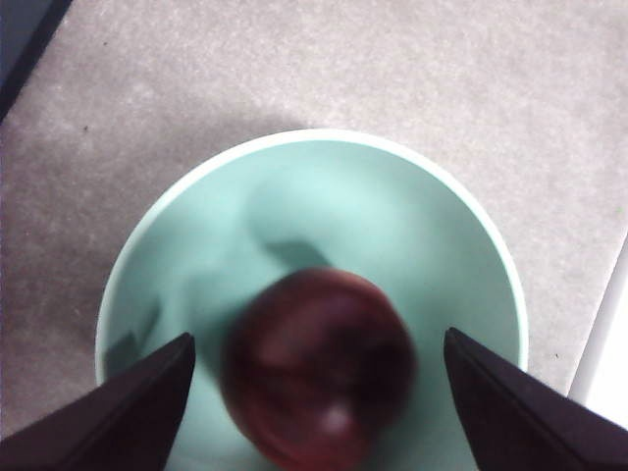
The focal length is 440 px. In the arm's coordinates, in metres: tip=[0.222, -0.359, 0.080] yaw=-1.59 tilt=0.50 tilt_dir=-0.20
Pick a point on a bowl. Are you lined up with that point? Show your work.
Bowl: at (282, 203)
Spot straight below the gripper: (324, 343)
Offset right in the image ≈ -0.012 m
Offset up in the image ≈ 0.047 m
Image right, in the arm's axes = (cos(yaw), sin(yaw)) = (cos(-1.59), sin(-1.59)) = (-0.019, -1.000)
Image up, in the arm's axes = (-sin(yaw), cos(yaw)) = (1.000, -0.019)
Move = offset right × image right + offset up × image up = -0.012 × (-0.019, -1.000) + 0.047 × (1.000, -0.019) = (0.047, 0.011) m
New position = tip + move = (0.222, -0.359) + (0.047, 0.011) = (0.269, -0.348) m
Length of the move = √(0.047² + 0.011²) = 0.048 m
Lined up (within 0.02 m)? 0.048 ≥ 0.02, so no
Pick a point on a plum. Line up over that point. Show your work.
Plum: at (317, 372)
Spot straight below the gripper: (324, 343)
Offset right in the image ≈ -0.002 m
Offset up in the image ≈ -0.007 m
Image right, in the arm's axes = (cos(yaw), sin(yaw)) = (cos(-1.59), sin(-1.59)) = (-0.019, -1.000)
Image up, in the arm's axes = (-sin(yaw), cos(yaw)) = (1.000, -0.019)
Move = offset right × image right + offset up × image up = -0.002 × (-0.019, -1.000) + (-0.007) × (1.000, -0.019) = (-0.007, 0.002) m
New position = tip + move = (0.222, -0.359) + (-0.007, 0.002) = (0.215, -0.357) m
Length of the move = √((-0.007)² + 0.002²) = 0.007 m
Lined up already (within 0.02 m)? 0.007 < 0.02, so yes
